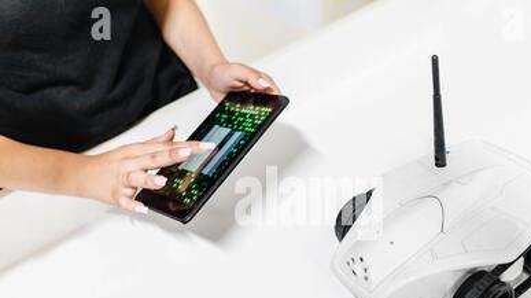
Determine the length of the tablet computer at (218, 161). Give it in millimetres. Number only.
=> 185
The white toy robot car at (456, 235) from the tablet computer at (218, 161), distance? Give it in millimetres. Number only.
=> 288
